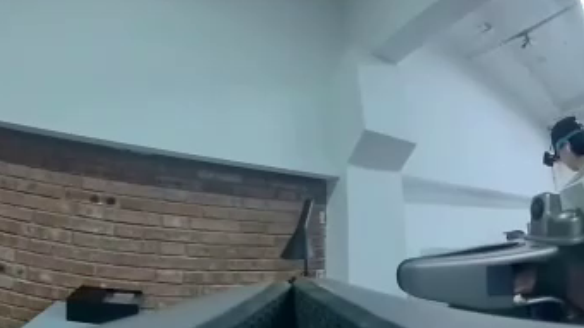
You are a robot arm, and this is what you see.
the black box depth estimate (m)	0.67
